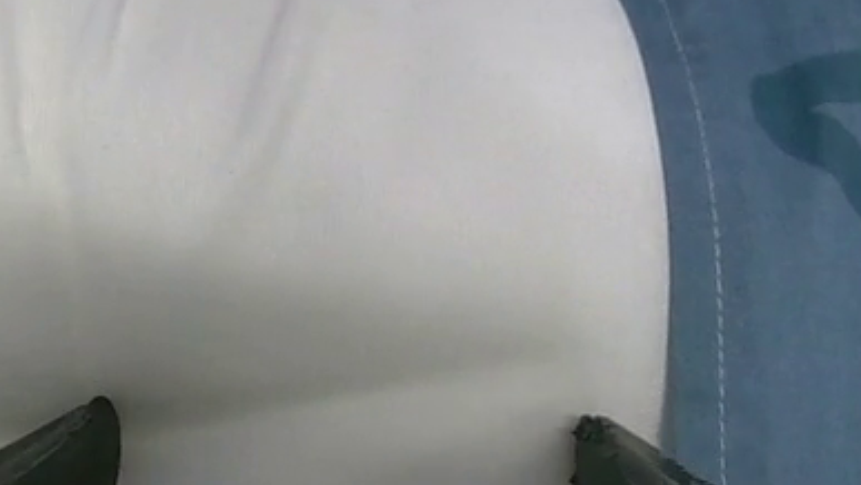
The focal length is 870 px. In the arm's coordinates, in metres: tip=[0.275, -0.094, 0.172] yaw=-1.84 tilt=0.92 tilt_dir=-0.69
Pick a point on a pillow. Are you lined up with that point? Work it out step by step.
Pillow: at (67, 103)
Spot straight below the gripper: (332, 424)
Gap right in the image ≈ -0.041 m
Gap up in the image ≈ 0.054 m
Image right, in the arm's axes = (cos(yaw), sin(yaw)) = (cos(-1.84), sin(-1.84)) = (-0.266, -0.964)
Image up, in the arm's axes = (-sin(yaw), cos(yaw)) = (0.964, -0.266)
Move = gap right × image right + gap up × image up = -0.041 × (-0.266, -0.964) + 0.054 × (0.964, -0.266) = (0.063, 0.025) m
New position = tip + move = (0.275, -0.094) + (0.063, 0.025) = (0.338, -0.069) m
Distance to move = √(0.063² + 0.025²) = 0.068 m
Lined up (within 0.02 m)? 0.068 ≥ 0.02, so no
